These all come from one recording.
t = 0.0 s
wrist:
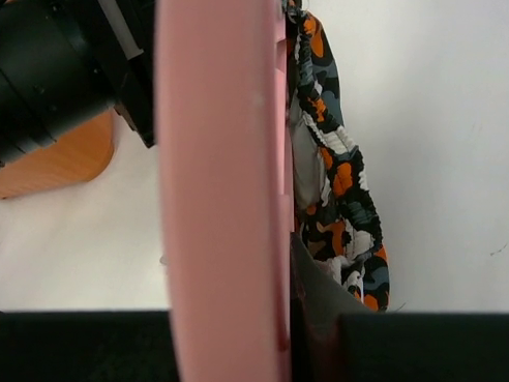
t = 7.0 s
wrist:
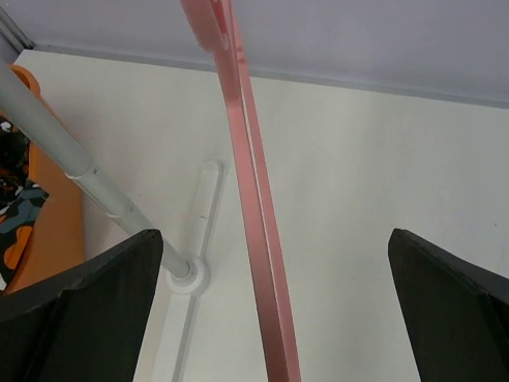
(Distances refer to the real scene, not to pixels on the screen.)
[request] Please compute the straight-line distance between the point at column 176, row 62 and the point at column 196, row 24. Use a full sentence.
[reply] The point at column 176, row 62 and the point at column 196, row 24 sit about 28.8 in from each other.
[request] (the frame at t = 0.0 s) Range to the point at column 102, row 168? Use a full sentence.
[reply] From the lens, the point at column 102, row 168 is about 23.6 in away.
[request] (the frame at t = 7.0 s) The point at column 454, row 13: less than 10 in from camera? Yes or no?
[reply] no
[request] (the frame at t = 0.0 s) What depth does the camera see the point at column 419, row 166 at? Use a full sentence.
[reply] Along the camera's viewing axis, the point at column 419, row 166 is 20.4 in out.
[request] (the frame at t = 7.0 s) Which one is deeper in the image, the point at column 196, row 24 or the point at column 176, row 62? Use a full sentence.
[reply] Comparing the point at column 176, row 62 with the point at column 196, row 24, the object at greater depth is the point at column 176, row 62.
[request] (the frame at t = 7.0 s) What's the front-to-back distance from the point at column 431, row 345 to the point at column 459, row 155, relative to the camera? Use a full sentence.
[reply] Taking the point at column 431, row 345 as the reference, the point at column 459, row 155 is farther away by 19.7 in.
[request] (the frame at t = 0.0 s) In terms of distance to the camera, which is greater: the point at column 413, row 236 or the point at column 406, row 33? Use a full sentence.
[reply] For the point at column 413, row 236 versus the point at column 406, row 33, the deeper object is the point at column 406, row 33.
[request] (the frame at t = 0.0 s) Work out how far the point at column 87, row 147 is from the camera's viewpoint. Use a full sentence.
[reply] The z-distance from the camera to the point at column 87, row 147 is 21.4 in.
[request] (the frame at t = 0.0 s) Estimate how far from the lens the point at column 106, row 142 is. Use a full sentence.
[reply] Seen from the camera, the point at column 106, row 142 lies at a depth of 23.1 in.
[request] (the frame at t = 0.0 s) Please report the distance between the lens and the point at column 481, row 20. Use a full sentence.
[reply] The point at column 481, row 20 has a depth from the camera of 22.1 in.
